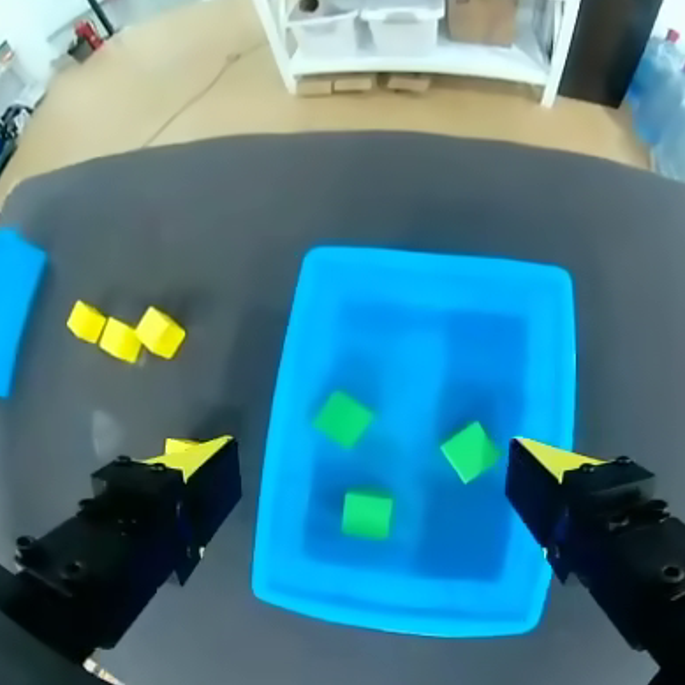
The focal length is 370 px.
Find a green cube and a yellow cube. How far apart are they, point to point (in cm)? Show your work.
Green cube: pixel (471, 453), depth ~ 21.7 cm
Yellow cube: pixel (157, 330), depth ~ 27.5 cm
Gap across the image ~ 25.9 cm
Depth gap = 27.5 - 21.7 = 5.8 cm
Total distance = sqrt(gap across the image**2 + depth gap**2) = sqrt(25.9**2 + 5.8**2) = 26.5 cm
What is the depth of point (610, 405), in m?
0.25
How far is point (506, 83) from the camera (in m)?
1.29
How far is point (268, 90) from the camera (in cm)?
141.5
